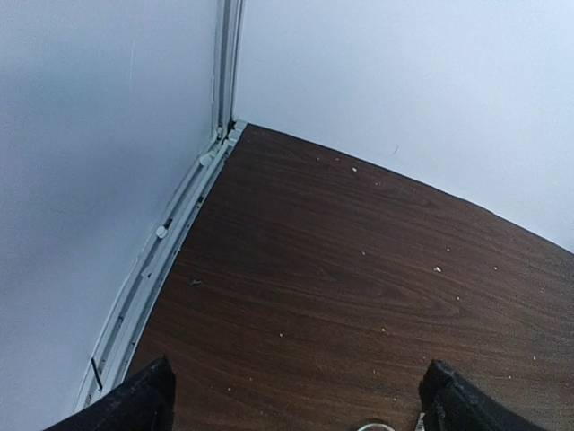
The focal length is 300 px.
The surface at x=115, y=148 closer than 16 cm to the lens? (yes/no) No.
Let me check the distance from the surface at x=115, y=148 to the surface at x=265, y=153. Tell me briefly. About 26.7 cm apart.
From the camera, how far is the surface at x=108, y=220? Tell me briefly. Somewhere near 26.7 cm.
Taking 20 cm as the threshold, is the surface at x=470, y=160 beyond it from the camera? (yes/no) Yes.
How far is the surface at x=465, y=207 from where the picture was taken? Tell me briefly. 51.3 cm from the camera.
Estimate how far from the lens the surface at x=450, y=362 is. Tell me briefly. I'd say 34.5 cm.
